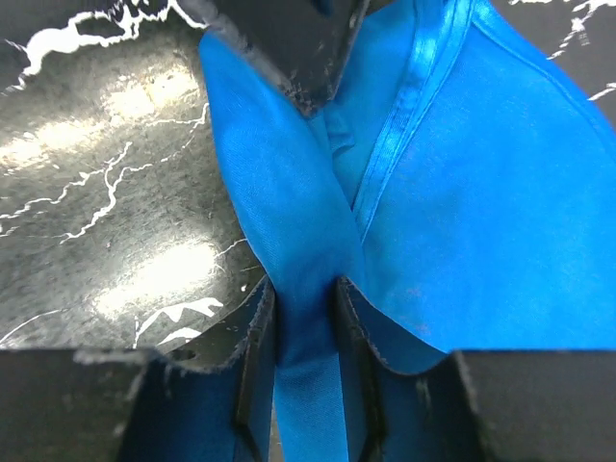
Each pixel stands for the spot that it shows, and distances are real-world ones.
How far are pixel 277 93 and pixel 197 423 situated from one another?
10.4 cm

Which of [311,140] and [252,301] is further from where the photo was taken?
[311,140]

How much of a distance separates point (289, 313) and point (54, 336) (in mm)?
94

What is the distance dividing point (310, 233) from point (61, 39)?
10.9cm

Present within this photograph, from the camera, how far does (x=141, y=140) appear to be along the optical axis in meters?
0.138

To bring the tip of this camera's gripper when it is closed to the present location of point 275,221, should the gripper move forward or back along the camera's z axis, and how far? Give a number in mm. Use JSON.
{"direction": "back", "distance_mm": 22}

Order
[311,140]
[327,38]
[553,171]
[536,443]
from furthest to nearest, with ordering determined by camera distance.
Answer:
1. [553,171]
2. [311,140]
3. [327,38]
4. [536,443]

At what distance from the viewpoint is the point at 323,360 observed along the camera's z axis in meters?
0.140

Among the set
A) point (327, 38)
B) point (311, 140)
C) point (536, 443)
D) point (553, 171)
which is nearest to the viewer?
point (536, 443)

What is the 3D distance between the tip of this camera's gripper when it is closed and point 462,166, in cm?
8.0

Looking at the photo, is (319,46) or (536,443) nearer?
(536,443)

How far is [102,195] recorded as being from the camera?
0.139 meters

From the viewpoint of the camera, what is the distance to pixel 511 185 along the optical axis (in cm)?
16.0

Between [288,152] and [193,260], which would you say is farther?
[193,260]

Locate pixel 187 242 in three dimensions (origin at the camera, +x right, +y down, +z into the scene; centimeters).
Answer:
(-4.9, 0.3, 14.7)

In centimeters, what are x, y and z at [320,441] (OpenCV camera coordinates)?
(0.3, 7.9, 14.3)

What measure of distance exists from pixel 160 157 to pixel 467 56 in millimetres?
126

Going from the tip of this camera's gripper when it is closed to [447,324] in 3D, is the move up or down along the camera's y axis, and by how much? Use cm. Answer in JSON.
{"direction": "down", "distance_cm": 2.0}

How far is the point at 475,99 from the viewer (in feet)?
0.498

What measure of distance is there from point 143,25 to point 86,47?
0.021m

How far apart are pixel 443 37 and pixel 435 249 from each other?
84mm

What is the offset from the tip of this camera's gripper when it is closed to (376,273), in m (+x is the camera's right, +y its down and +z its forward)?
(0.029, -0.003, 0.009)

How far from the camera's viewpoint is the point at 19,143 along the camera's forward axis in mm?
132

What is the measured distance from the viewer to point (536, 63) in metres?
0.153

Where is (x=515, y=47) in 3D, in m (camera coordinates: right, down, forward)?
(0.082, -0.076, 0.151)

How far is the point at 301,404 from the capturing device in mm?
140

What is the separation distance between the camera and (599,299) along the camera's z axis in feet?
0.580
